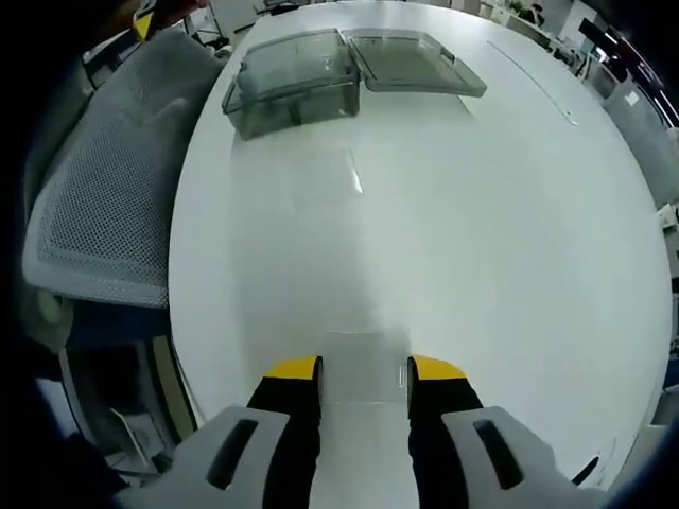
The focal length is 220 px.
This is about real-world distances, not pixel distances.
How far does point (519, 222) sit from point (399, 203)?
0.104 metres

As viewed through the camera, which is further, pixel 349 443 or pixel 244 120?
pixel 244 120

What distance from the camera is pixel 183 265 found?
143 mm

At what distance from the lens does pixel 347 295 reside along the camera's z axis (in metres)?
0.137

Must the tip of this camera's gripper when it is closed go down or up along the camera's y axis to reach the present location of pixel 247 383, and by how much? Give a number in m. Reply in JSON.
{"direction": "down", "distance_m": 0.031}

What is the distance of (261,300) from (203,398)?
0.332 feet

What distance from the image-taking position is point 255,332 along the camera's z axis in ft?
0.431

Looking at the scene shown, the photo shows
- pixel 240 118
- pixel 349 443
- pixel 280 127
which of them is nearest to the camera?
pixel 349 443

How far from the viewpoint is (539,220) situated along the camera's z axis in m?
0.148

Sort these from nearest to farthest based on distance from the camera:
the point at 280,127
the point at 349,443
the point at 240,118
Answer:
the point at 349,443
the point at 240,118
the point at 280,127

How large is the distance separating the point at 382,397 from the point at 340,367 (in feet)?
0.110

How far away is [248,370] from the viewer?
0.409 ft

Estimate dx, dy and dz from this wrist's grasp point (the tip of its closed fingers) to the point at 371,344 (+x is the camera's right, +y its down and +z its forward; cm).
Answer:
(-0.2, -0.3, 0.1)

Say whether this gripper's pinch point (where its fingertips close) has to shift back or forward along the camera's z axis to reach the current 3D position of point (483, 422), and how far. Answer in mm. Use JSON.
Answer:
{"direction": "back", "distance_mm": 78}

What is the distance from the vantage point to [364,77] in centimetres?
13.7

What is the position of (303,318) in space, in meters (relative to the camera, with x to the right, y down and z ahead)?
(-0.033, 0.038, 0.134)

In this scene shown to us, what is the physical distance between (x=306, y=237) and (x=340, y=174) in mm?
54

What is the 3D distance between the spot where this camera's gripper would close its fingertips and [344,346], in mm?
19

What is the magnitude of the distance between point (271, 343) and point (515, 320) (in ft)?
0.560

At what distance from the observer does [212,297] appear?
0.137 meters

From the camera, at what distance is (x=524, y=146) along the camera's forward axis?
169mm

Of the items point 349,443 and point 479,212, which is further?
point 479,212

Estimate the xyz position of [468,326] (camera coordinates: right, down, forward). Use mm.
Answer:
(73, 45, 130)

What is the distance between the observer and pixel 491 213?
0.489ft

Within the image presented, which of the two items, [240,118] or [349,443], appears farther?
[240,118]

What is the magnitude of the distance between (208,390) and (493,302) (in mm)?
220

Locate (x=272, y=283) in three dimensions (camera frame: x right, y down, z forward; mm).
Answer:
(-56, 17, 139)
